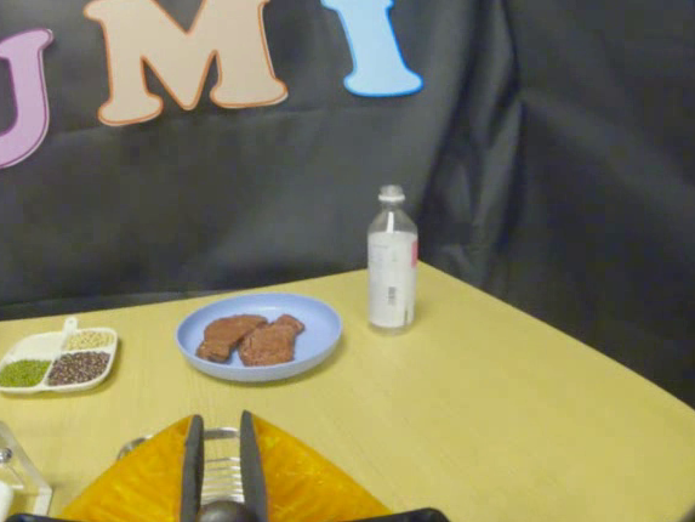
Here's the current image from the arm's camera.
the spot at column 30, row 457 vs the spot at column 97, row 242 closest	spot at column 30, row 457
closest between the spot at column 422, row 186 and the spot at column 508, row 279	spot at column 422, row 186
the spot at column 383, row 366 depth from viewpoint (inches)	16.1
